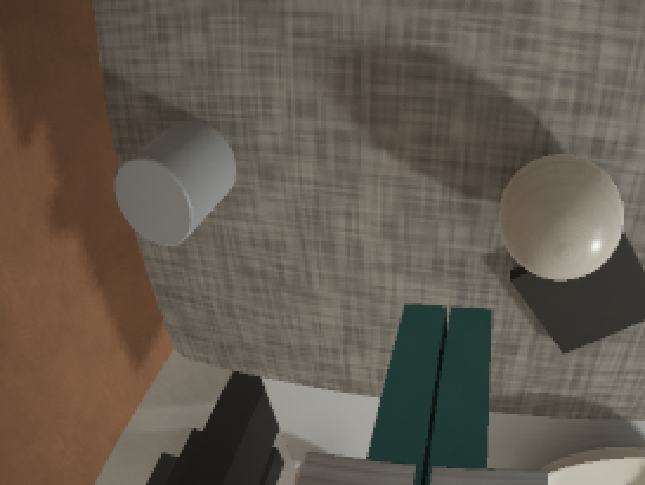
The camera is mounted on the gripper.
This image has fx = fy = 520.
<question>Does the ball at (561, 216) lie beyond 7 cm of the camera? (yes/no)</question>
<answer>Yes</answer>
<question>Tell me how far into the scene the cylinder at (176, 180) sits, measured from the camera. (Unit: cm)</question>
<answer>21.2 cm</answer>
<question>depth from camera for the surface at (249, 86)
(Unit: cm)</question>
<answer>22.6 cm</answer>
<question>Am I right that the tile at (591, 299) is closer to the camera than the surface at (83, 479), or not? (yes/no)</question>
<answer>Yes</answer>
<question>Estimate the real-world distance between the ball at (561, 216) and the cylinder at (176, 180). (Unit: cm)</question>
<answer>15.2 cm</answer>
